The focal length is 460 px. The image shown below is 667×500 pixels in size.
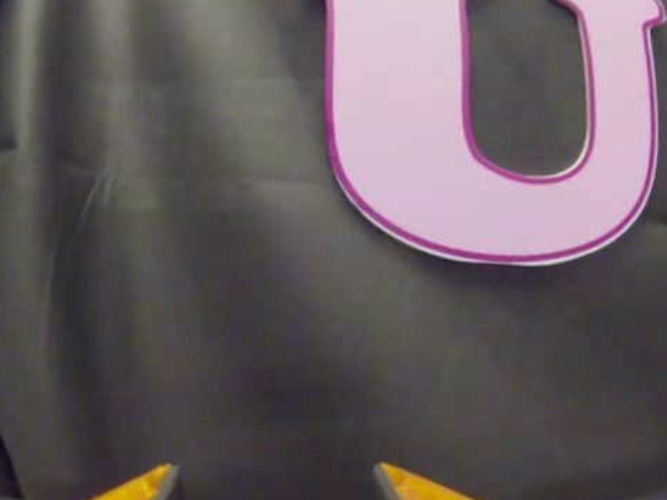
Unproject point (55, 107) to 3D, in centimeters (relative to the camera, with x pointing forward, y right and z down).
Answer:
(27.1, -19.3, -12.2)

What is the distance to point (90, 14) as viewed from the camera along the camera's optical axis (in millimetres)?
278

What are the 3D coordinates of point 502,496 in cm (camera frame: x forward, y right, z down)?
(33.4, 15.8, 24.5)

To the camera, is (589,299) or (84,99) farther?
(589,299)

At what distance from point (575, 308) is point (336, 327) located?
7.49 inches

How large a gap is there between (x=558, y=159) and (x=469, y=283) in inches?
5.04

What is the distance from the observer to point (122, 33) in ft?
0.957

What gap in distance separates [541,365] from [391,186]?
19.9 centimetres

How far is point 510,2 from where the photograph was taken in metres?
0.292

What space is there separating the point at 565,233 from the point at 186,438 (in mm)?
347

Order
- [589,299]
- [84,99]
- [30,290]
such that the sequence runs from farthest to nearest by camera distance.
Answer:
[589,299], [84,99], [30,290]

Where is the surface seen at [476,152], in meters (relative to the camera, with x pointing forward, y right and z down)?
(0.313, 0.103, -0.081)

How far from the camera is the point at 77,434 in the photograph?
28.1 cm

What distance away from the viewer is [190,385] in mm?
323

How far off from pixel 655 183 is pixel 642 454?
11.53 inches

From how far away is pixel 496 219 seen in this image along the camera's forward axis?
0.318 m

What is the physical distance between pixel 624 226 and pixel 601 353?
11.9 cm

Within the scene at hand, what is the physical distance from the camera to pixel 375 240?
0.322 meters

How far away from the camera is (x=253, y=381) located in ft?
1.074

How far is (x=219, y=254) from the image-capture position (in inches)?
12.59

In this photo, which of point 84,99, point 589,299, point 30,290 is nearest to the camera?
point 30,290

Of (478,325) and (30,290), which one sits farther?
(478,325)

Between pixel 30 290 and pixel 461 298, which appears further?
pixel 461 298
